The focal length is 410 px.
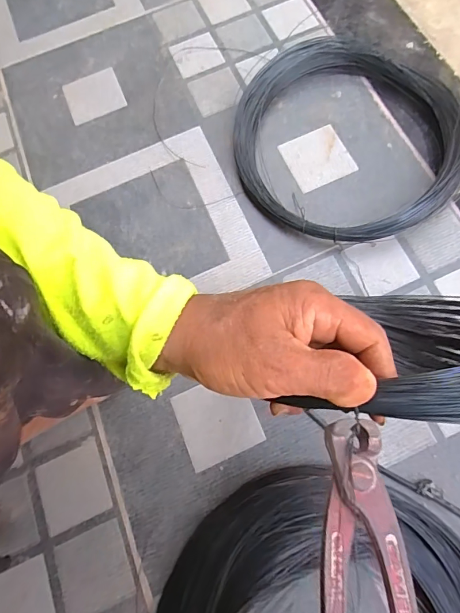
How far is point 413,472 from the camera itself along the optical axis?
0.446 metres

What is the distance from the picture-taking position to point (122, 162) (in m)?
0.563

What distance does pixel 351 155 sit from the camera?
1.718 ft

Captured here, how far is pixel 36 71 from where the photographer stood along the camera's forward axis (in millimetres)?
620

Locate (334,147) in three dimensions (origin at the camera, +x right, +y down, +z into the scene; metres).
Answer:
(0.142, -0.217, 0.530)

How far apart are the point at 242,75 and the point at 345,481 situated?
1.810ft

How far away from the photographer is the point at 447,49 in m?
0.532

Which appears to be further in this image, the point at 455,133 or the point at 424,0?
the point at 424,0

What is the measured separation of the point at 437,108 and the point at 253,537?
0.540 metres

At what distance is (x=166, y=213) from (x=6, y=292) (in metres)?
0.405

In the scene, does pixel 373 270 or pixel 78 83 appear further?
pixel 78 83

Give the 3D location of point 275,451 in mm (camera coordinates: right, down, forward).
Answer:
(51, 152, 471)

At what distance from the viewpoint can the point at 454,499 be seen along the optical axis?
0.433 m

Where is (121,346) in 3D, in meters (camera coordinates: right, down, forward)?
(-0.059, 0.020, 0.236)

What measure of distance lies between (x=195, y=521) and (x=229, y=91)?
54.1 cm

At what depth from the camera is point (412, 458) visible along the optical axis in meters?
0.449

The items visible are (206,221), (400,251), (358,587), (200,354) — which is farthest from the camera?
(206,221)

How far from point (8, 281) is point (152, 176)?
1.396 ft

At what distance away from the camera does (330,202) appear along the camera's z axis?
1.697 ft

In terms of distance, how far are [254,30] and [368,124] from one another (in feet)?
0.799

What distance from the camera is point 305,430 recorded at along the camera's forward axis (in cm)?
46.9

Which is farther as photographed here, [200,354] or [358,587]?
[358,587]

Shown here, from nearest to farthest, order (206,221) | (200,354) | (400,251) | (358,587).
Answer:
(200,354) → (358,587) → (400,251) → (206,221)
